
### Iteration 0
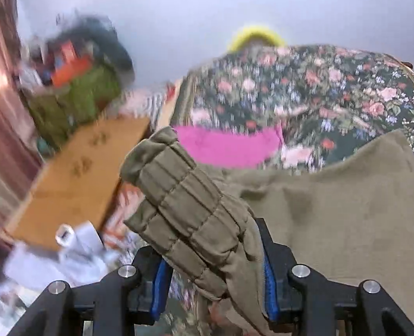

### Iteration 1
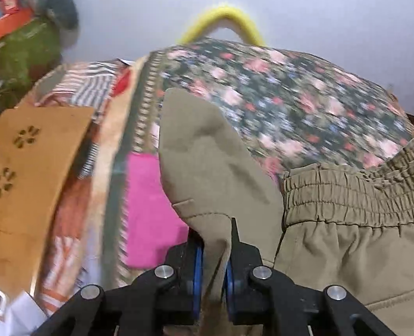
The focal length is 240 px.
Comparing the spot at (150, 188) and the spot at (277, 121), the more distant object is the spot at (277, 121).
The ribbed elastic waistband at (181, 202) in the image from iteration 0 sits 0.089 meters from the camera.
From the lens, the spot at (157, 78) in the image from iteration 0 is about 1.612 meters away.
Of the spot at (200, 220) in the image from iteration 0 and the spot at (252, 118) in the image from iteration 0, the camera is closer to the spot at (200, 220) in the image from iteration 0.
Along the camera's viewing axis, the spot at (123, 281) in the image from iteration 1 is 0.280 meters out.
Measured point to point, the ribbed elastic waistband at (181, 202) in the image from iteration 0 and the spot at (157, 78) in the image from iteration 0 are 1.690 meters apart.
